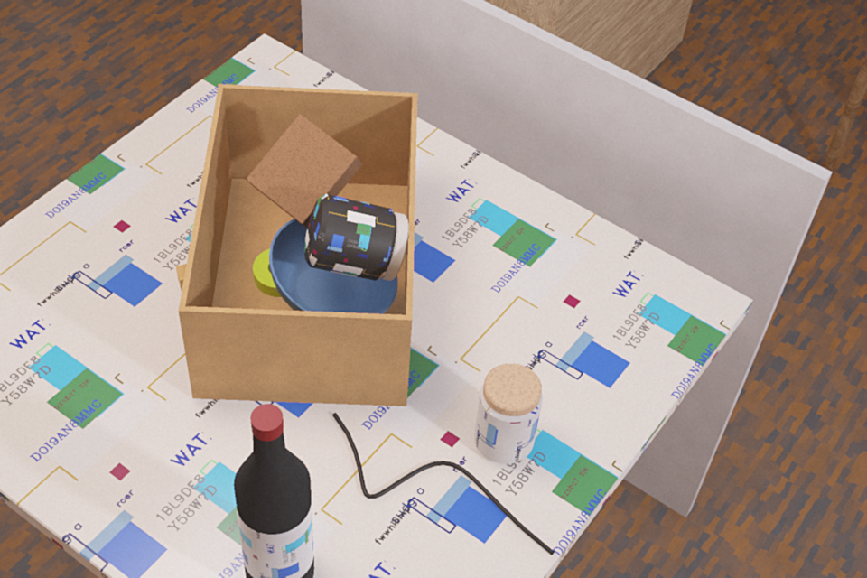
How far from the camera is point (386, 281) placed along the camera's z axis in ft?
5.18

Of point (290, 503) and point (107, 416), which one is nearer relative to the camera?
point (290, 503)

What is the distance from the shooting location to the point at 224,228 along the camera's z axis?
66.88 inches

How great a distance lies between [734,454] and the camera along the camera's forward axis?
7.751ft

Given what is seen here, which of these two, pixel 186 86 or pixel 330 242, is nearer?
pixel 330 242

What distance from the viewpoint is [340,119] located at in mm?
1673

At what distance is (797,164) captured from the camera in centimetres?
162.5

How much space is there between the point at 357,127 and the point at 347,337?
374 millimetres

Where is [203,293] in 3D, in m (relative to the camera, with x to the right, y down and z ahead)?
(-0.281, 0.006, 1.534)

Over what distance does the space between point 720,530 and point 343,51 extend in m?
1.08

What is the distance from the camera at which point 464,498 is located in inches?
57.23

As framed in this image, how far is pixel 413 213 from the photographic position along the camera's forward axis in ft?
4.94

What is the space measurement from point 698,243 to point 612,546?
2.183ft

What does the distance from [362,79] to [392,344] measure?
0.75 meters

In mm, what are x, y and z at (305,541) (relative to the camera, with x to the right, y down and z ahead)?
(-132, 260, 1291)

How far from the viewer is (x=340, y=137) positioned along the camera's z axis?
5.573ft

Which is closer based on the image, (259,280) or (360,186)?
(259,280)
